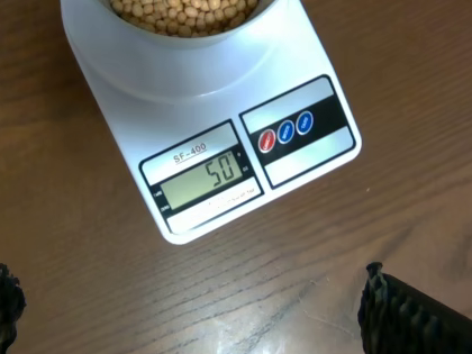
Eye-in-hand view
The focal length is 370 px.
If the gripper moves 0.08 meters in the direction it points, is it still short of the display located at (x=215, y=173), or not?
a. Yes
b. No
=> a
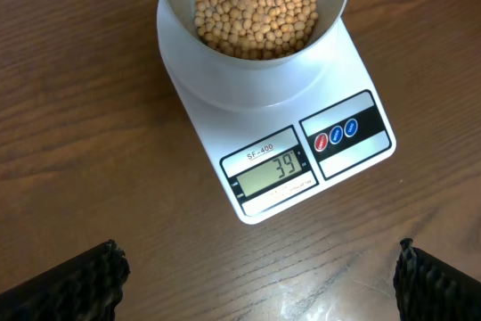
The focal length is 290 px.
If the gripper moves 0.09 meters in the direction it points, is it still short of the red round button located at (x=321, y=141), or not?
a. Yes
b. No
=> a
